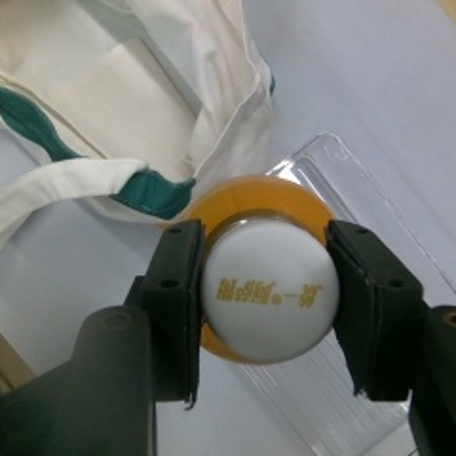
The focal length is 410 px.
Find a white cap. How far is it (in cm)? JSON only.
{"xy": [270, 280], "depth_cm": 8.7}
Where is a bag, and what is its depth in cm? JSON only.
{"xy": [124, 82], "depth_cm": 37.1}
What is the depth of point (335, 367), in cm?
37.5
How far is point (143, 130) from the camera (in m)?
0.373
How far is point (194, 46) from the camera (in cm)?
28.3
